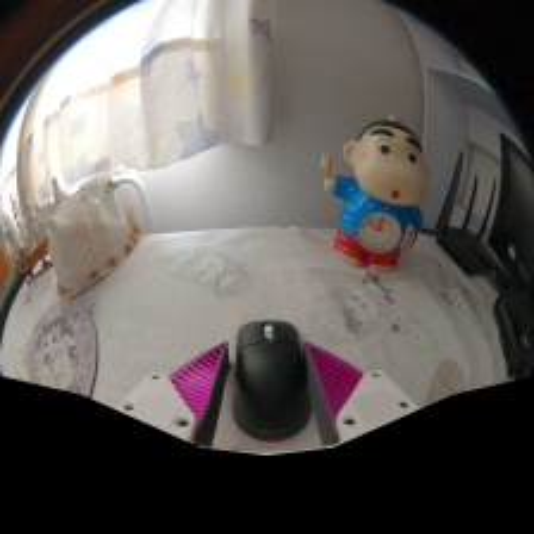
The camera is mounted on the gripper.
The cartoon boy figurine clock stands 208 mm high.
